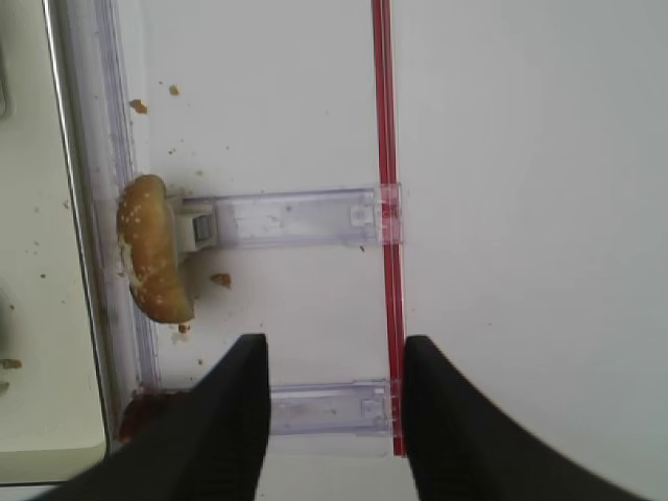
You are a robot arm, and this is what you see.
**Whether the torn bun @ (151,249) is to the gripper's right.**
no

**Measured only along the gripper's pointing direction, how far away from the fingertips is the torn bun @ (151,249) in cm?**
12.9 cm

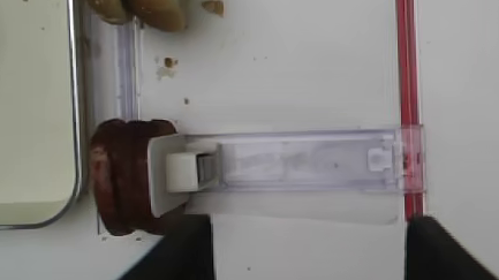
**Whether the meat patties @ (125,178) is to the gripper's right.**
no

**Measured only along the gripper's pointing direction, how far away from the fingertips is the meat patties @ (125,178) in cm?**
14.5 cm

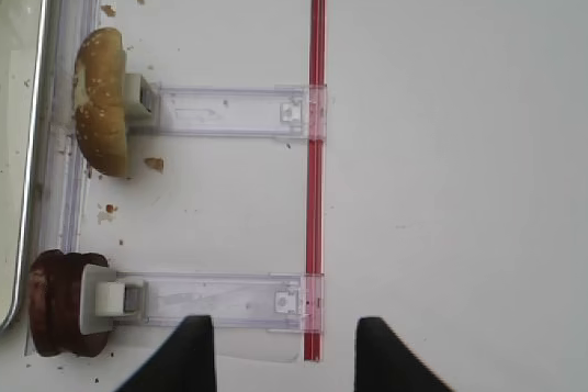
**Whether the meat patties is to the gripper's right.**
no

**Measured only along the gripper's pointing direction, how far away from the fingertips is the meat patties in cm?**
16.1 cm

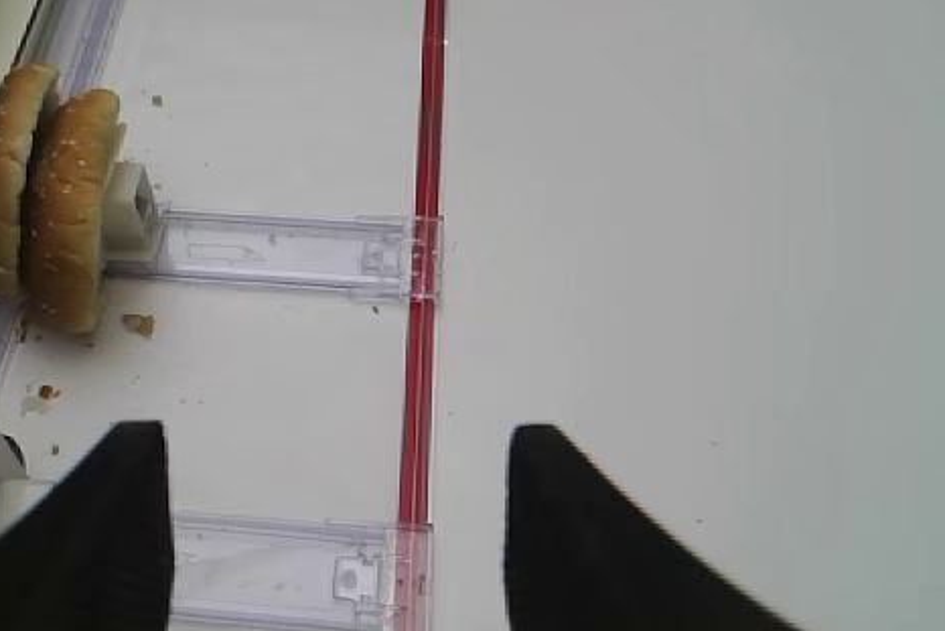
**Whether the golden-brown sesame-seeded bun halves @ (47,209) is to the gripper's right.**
no

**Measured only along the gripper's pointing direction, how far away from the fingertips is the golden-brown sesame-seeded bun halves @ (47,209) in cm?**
21.5 cm

